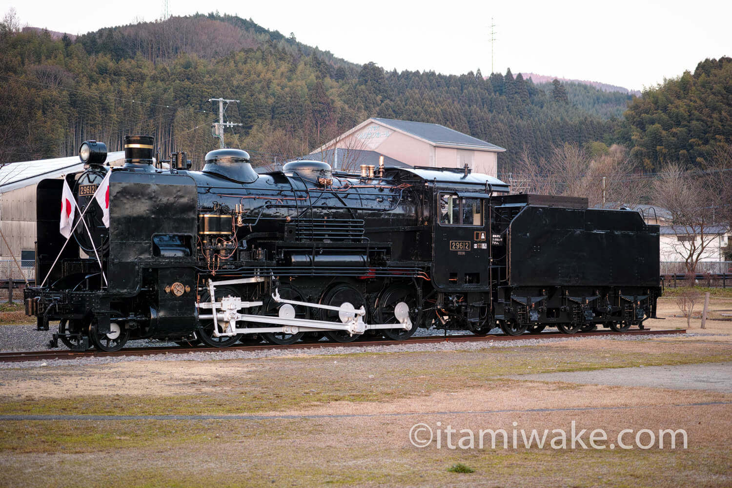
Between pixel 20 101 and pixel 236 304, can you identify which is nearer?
pixel 236 304

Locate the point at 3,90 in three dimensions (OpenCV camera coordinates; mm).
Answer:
(-27265, -11549, 56875)

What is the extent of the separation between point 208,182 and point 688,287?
36101 mm

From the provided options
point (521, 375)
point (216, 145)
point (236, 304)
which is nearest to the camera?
point (521, 375)

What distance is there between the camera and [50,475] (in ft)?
21.0

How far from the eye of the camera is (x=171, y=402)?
395 inches

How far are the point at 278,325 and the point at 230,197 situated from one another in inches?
121

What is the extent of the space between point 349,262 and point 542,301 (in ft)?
20.7

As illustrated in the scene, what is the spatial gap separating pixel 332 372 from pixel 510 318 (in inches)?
349

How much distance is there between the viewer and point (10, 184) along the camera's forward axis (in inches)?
1395

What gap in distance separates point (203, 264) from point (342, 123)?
5967 centimetres

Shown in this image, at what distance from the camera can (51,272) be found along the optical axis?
16.4 m

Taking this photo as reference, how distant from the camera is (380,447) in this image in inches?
294

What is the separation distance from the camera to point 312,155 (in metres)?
49.2

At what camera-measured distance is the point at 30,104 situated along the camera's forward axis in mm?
70625

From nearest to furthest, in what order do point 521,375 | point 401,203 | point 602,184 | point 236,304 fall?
point 521,375 < point 236,304 < point 401,203 < point 602,184

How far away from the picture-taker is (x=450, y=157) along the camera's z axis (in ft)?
199

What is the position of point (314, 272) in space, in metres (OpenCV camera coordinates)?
(-1.18, 0.65, 17.28)

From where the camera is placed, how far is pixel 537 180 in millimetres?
77875

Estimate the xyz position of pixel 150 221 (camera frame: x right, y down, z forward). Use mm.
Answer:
(-4399, -452, 15398)

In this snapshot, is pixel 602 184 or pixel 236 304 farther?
pixel 602 184

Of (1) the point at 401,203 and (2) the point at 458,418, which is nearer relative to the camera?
(2) the point at 458,418

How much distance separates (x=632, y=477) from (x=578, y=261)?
15825 millimetres
